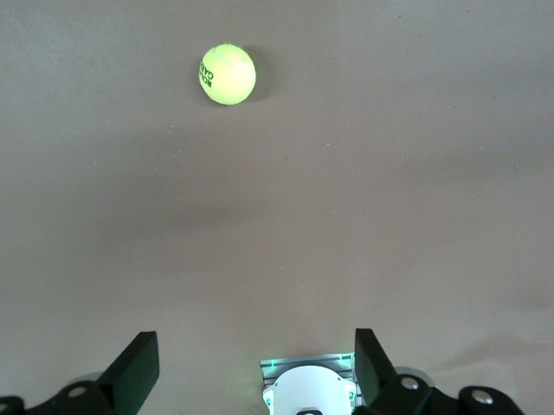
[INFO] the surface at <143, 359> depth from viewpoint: 13.4 cm.
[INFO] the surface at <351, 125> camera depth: 46.4 cm.
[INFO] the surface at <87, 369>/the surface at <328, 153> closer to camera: The surface at <328, 153>.
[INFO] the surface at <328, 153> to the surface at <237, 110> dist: 14.0 cm.
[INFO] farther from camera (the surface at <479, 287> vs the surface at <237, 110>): The surface at <479, 287>.
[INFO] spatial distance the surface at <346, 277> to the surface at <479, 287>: 23.7 cm.
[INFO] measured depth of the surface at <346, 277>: 57.3 cm.
